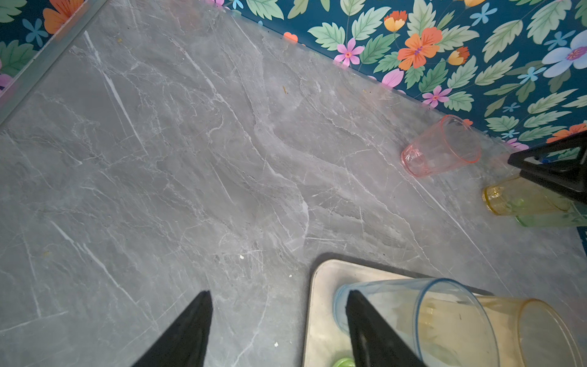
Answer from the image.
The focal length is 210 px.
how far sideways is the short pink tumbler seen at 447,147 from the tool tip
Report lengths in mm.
Roughly 262 mm right.

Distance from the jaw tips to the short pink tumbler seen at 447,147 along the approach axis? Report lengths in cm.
24.7 cm forward.

